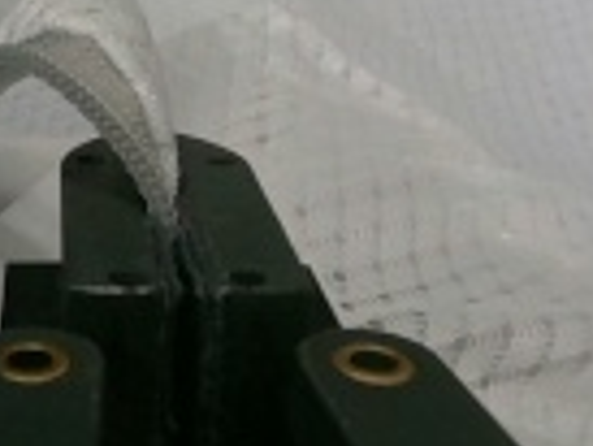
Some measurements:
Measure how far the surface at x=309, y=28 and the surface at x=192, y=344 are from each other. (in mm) 198
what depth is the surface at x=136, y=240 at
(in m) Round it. 0.09
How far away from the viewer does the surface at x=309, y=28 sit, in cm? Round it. 27
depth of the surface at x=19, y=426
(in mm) 62
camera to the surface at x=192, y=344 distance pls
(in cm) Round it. 9
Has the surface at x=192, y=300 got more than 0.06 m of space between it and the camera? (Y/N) Y
